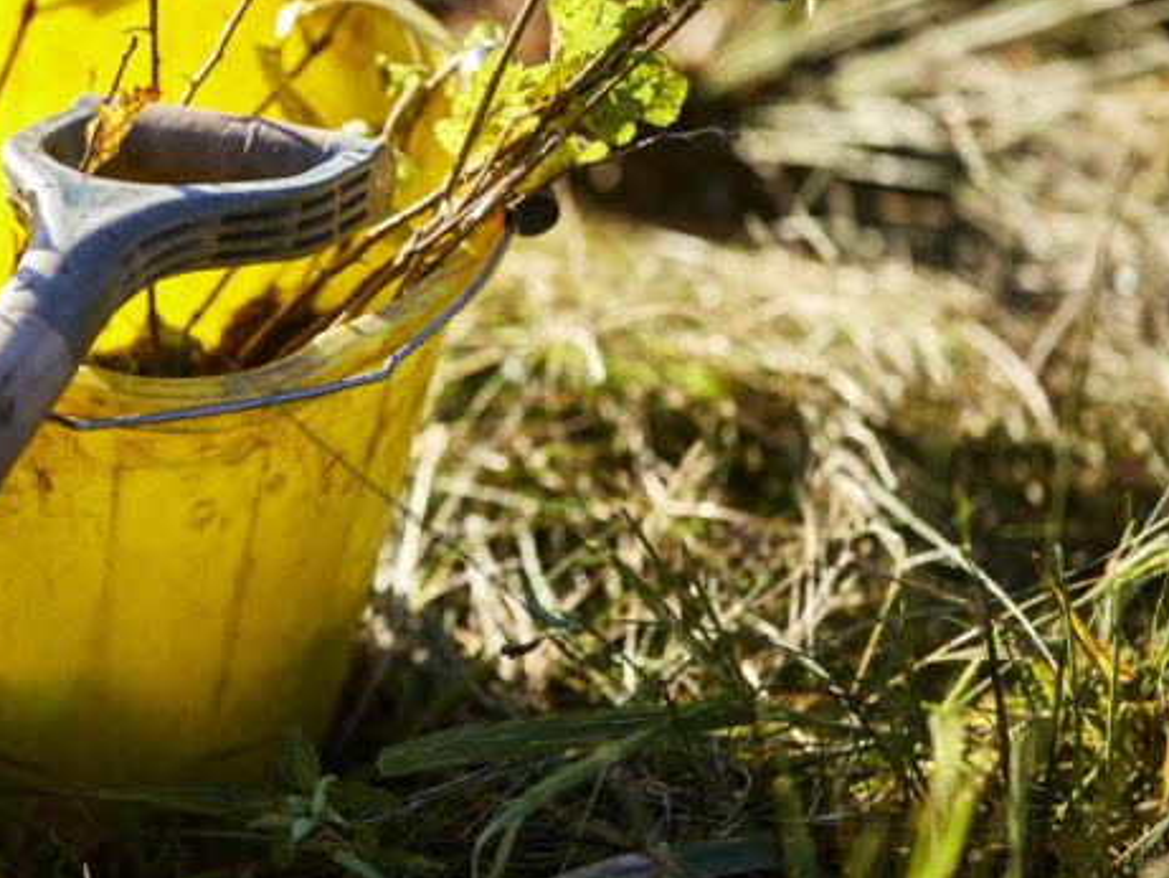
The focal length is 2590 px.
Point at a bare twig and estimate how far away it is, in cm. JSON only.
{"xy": [612, 69], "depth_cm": 88.6}
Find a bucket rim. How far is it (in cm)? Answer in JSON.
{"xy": [87, 379], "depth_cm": 84.3}
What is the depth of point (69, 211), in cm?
83.2
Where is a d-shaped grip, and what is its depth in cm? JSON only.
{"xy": [178, 204], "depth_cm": 84.0}
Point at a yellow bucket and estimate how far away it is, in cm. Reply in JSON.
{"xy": [90, 518], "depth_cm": 88.6}
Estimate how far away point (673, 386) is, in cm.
123.9
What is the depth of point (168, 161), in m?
0.916
